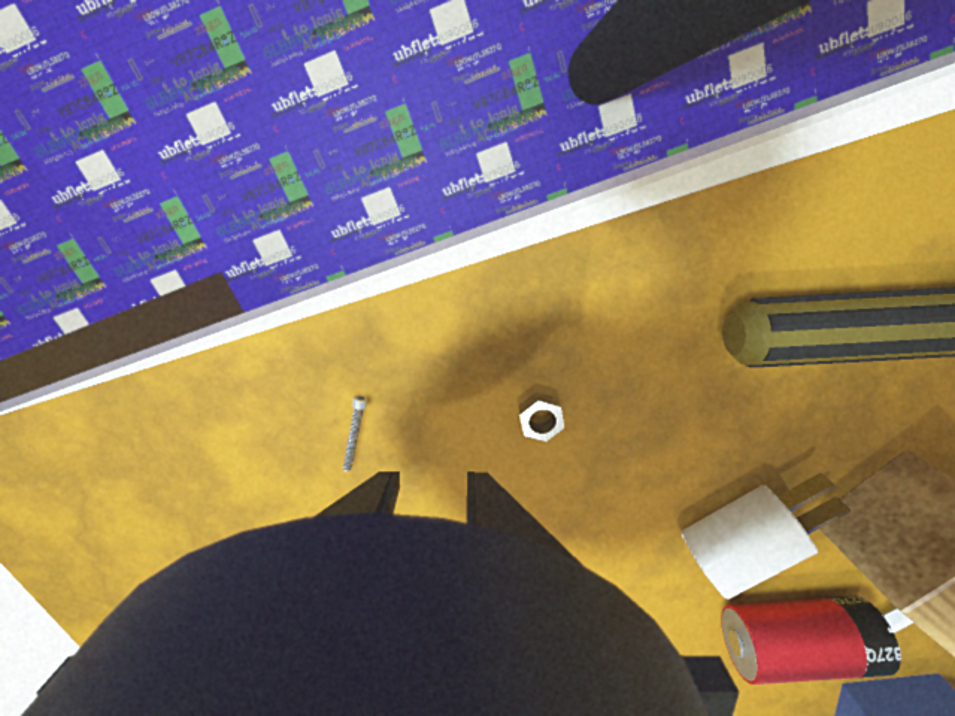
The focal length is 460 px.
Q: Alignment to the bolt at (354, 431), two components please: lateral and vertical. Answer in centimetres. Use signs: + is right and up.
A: (-2.8, 0.1)
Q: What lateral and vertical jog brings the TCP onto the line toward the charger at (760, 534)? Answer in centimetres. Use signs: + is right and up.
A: (10.3, -3.1)
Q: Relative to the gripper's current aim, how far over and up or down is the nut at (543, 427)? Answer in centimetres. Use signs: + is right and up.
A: (3.4, 0.2)
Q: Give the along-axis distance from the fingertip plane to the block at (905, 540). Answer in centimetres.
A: 0.8
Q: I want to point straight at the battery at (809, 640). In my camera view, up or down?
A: down
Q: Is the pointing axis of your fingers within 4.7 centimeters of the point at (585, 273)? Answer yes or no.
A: no
